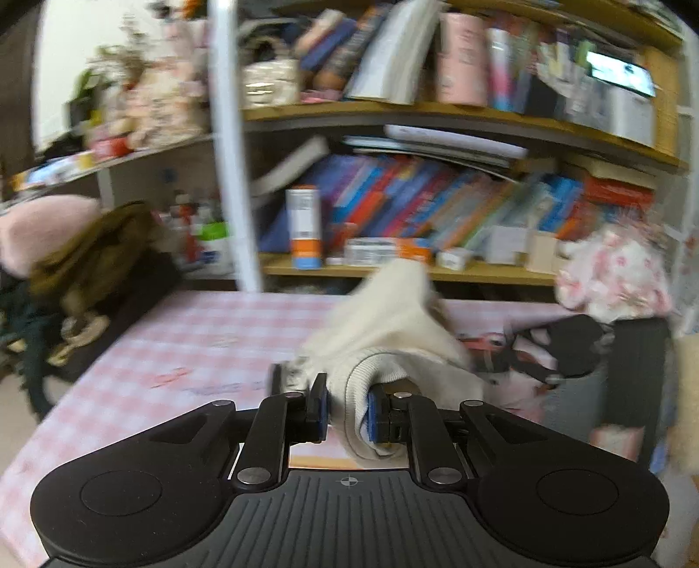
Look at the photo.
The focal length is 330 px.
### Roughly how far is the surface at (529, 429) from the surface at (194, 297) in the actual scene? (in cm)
61.8 centimetres

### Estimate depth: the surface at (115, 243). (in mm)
436 millimetres

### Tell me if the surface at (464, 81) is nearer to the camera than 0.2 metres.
No

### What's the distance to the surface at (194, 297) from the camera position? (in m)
0.582 metres

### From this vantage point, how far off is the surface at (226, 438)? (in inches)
3.0 inches

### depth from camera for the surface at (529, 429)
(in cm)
7.5 centimetres

